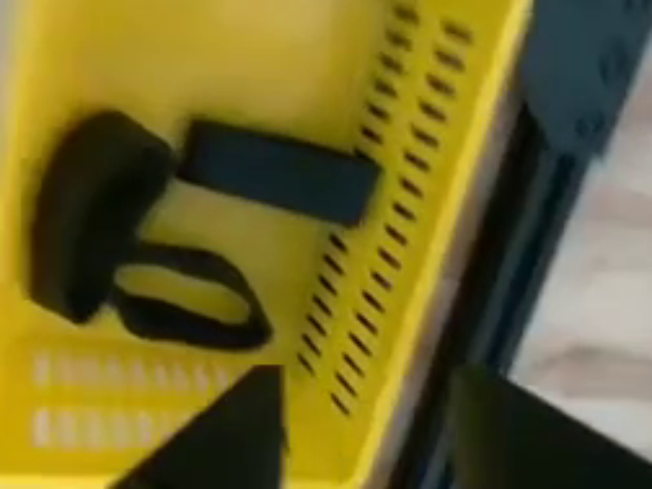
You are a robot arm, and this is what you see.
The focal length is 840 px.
Input: distance camera the spot at pixel [34, 332]
Report lengths in centimeters. Reply in plain English.
Output: Roughly 25.1 cm from the viewpoint.
Input: Give an estimate of the distance between the spot at pixel [611, 435] and the spot at pixel [441, 329]. Report lengths in centimeters. Reply in plain English.
Output: About 11.0 cm, straight-line.
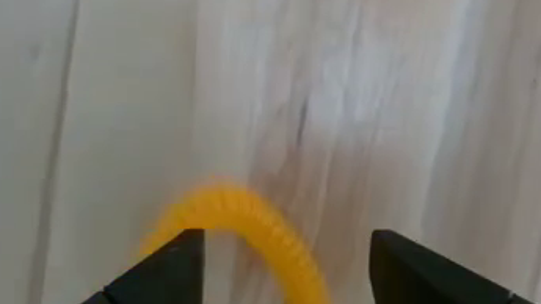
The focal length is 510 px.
Input: distance camera the spot at pixel [521, 154]
Report lengths in centimeters. Reply in plain English.
Output: Roughly 12.6 cm from the viewpoint.
Input: Give an estimate of the distance between the spot at pixel [336, 43] and the spot at pixel [129, 28]. Report lengths in centimeters. Reply in plain English.
Output: About 4.6 cm, straight-line.
